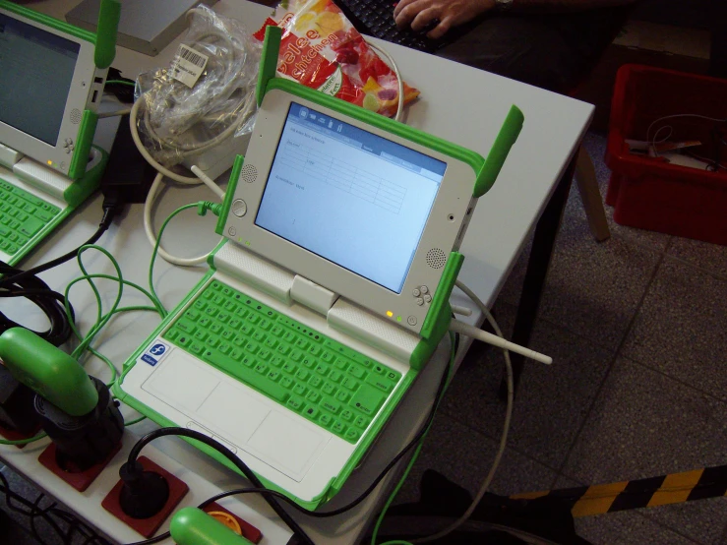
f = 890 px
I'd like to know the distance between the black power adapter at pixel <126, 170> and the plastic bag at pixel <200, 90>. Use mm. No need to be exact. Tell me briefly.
It comes to 119 millimetres.

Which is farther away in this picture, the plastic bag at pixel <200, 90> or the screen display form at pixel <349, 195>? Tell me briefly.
the plastic bag

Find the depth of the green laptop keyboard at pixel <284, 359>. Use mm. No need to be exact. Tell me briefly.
Approximately 810 millimetres.

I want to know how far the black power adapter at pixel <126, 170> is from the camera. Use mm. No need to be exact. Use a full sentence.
The black power adapter at pixel <126, 170> sits about 969 millimetres away.

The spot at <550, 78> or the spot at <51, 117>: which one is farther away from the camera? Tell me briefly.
The spot at <550, 78> is farther.

